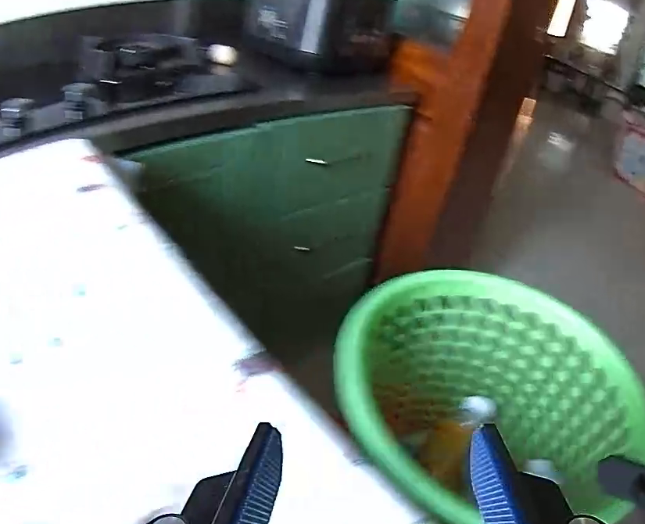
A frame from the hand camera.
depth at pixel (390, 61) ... 42.8 inches
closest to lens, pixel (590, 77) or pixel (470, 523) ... pixel (470, 523)
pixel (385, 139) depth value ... 41.1 inches
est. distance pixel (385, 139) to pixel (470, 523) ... 35.8 inches
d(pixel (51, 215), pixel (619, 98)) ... 225.1 inches
